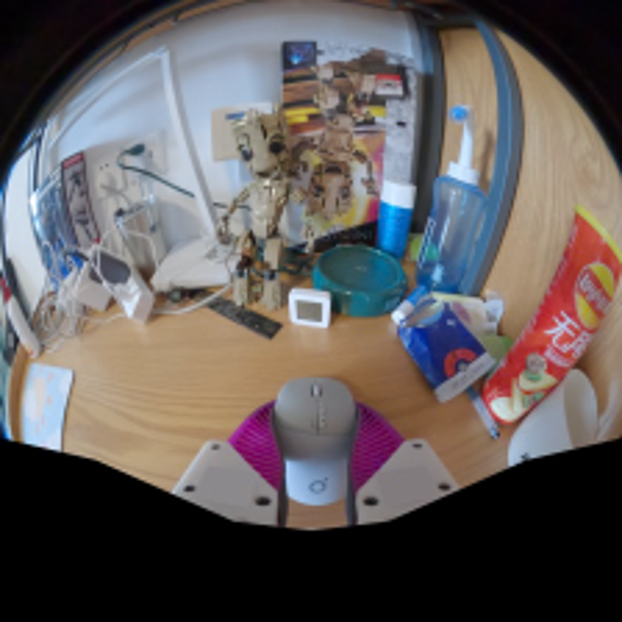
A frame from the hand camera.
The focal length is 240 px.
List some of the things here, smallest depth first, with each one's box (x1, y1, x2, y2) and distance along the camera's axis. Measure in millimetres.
1. gold robot figure: [219, 108, 305, 311], 212 mm
2. blue tissue pack: [397, 294, 494, 403], 226 mm
3. blue plastic squeeze bottle: [417, 106, 486, 294], 238 mm
4. white digital clock: [289, 289, 330, 328], 256 mm
5. white power adapter: [92, 247, 156, 322], 264 mm
6. teal round bowl: [311, 244, 408, 317], 287 mm

